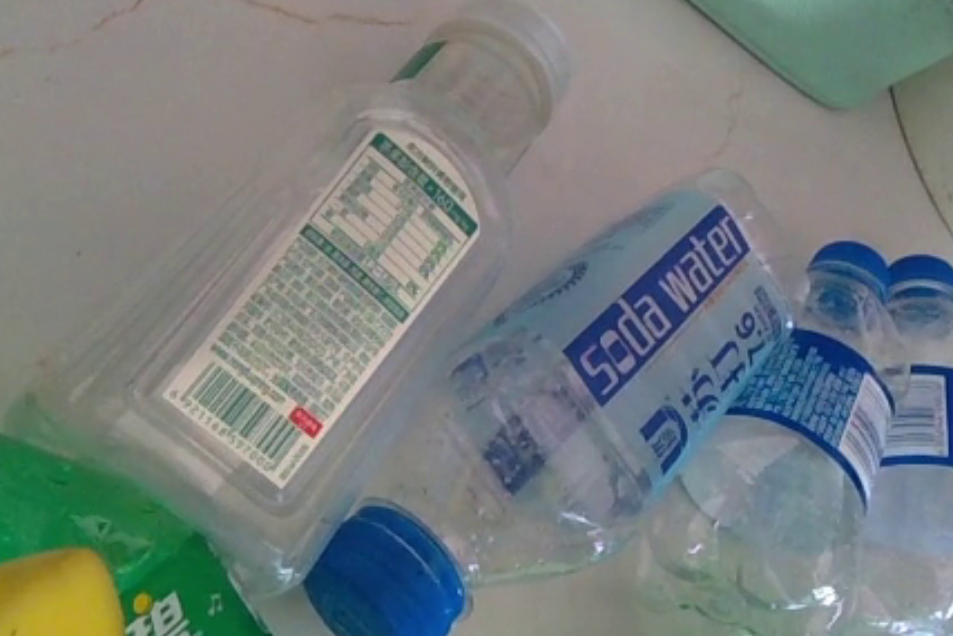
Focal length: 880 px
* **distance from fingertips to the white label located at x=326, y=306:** 84 millimetres
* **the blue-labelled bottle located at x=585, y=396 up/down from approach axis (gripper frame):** 39 millimetres down
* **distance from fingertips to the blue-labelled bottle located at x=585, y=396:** 103 millimetres
